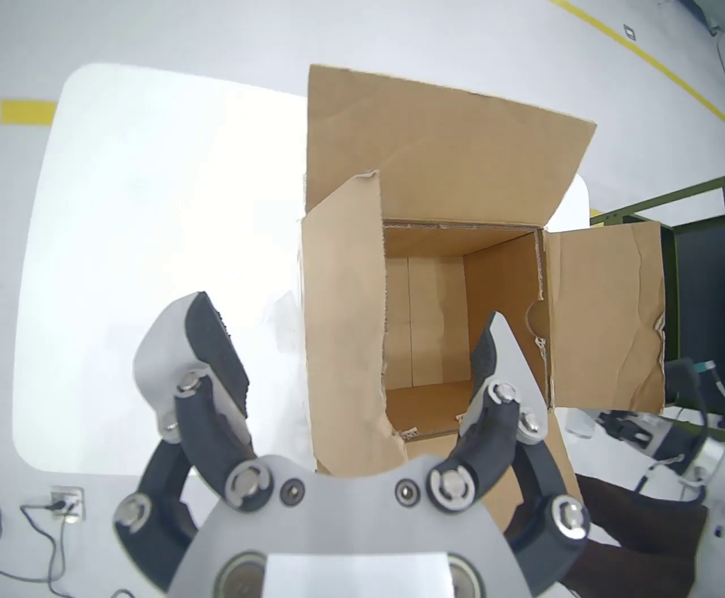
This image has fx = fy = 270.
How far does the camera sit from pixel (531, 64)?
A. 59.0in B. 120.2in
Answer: A
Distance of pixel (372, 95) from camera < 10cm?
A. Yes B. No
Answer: B
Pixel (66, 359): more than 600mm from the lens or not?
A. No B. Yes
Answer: A
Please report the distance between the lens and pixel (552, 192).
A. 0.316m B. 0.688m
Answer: A
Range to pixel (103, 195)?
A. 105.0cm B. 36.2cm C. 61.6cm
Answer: B
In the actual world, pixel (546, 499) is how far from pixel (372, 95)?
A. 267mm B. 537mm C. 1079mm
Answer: A
